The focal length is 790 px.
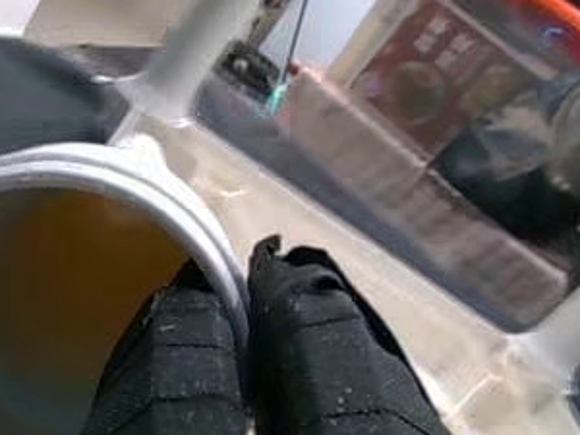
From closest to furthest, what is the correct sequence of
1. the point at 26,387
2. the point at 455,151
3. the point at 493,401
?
the point at 26,387 → the point at 493,401 → the point at 455,151

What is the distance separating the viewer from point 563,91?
1124mm

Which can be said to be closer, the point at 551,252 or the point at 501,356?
the point at 501,356

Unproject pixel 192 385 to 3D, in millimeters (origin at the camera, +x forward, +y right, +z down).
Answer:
(70, -9, 15)

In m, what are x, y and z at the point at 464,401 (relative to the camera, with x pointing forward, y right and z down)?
(0.508, 0.104, 0.112)

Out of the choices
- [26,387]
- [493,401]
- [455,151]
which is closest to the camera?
[26,387]

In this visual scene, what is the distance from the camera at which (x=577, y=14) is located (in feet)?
3.60

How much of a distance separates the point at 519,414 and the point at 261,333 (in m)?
0.47

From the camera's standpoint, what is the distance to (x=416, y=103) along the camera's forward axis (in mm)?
1166

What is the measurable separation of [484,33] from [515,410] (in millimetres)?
734

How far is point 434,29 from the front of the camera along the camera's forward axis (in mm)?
1153

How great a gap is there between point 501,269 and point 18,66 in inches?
31.56

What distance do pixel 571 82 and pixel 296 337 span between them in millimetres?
1124

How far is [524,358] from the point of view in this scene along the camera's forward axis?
558 mm

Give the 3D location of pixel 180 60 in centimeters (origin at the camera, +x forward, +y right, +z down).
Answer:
(46.5, -6.6, -9.4)

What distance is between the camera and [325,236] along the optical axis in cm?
49.7

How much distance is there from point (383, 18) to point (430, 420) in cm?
115.3

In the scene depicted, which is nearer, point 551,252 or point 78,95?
point 78,95

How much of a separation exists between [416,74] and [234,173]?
28.74 inches

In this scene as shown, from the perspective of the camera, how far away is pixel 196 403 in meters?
0.07

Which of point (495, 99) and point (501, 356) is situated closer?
point (501, 356)

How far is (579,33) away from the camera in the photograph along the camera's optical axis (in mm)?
1104

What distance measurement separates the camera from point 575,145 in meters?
1.15
